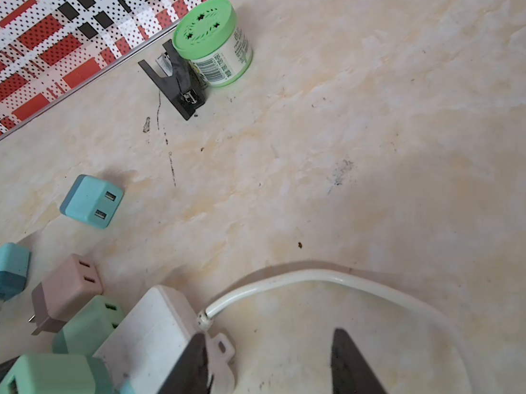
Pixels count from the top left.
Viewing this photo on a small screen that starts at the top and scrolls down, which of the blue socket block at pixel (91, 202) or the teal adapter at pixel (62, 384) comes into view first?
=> The blue socket block
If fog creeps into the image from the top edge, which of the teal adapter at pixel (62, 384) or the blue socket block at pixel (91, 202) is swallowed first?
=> The blue socket block
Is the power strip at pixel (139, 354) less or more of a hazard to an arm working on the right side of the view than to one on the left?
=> Less
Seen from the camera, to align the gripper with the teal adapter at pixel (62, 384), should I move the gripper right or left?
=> Left
